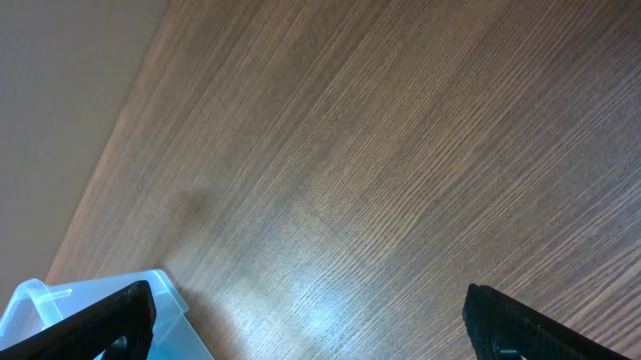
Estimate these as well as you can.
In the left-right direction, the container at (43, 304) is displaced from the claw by 24.1 centimeters to the left.
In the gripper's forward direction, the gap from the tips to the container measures 13.7 centimeters.
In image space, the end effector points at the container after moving down.
